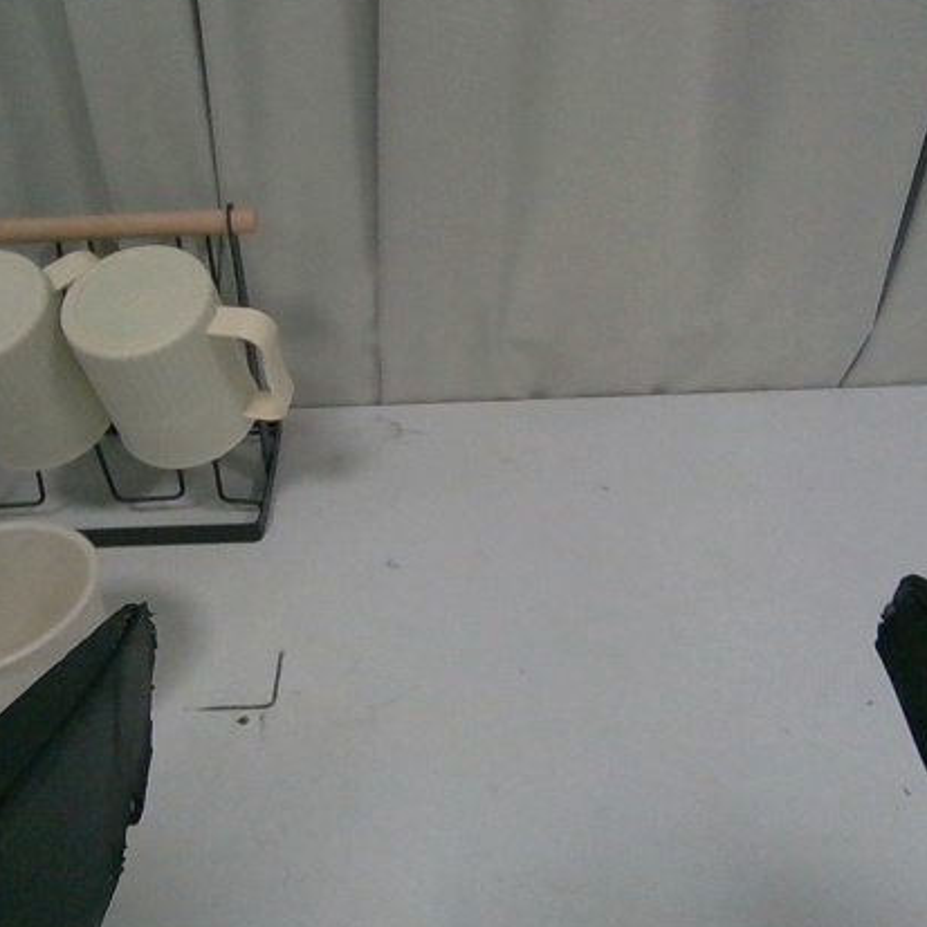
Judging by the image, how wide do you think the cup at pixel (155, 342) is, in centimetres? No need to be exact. 8 cm
